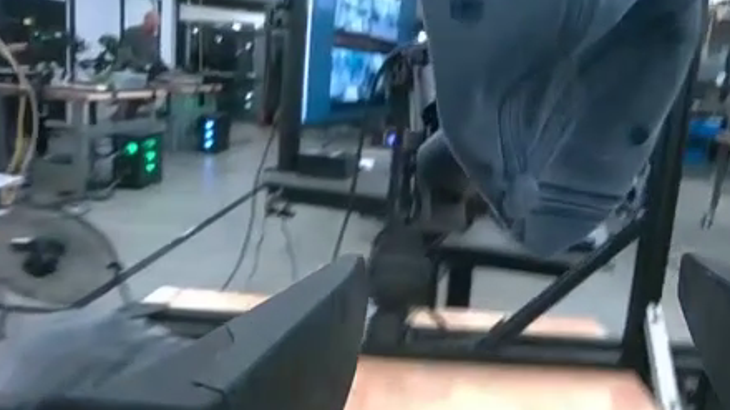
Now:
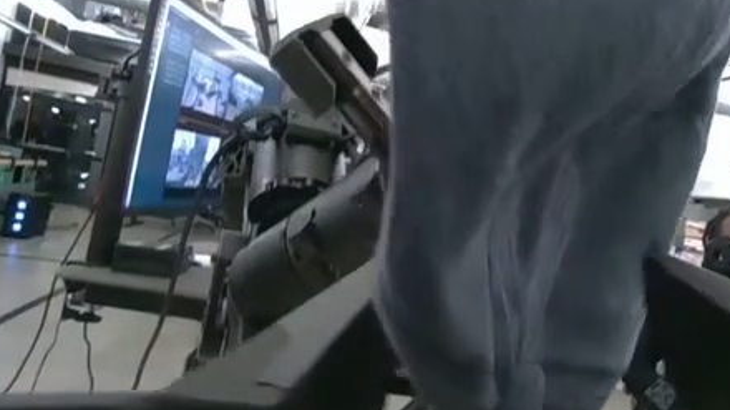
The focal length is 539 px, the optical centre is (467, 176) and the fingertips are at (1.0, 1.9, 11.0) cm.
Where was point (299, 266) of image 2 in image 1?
[456, 158]
